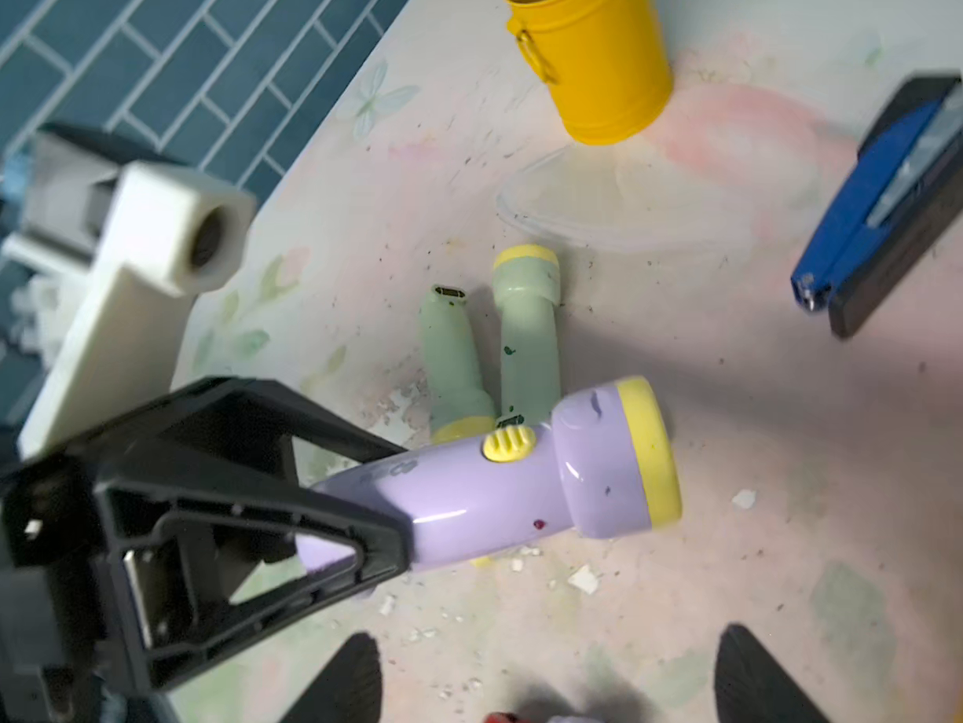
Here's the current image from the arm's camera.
Operator: The blue stapler at (x=947, y=131), left or right of the fingertips, and how much? No need to be exact. Reply in plain English.
Robot: From here, 21 centimeters to the right.
Operator: Quick one: in the hand's frame, is the blue stapler at (x=947, y=131) up or down from the tool line, and how far? No need to be exact. Reply in plain English.
Robot: Approximately 6 centimeters up.
Operator: How far forward is the blue stapler at (x=947, y=131), measured from the fingertips along where the gripper points? No need to be exact. Reply in plain English.
Robot: Roughly 23 centimeters.
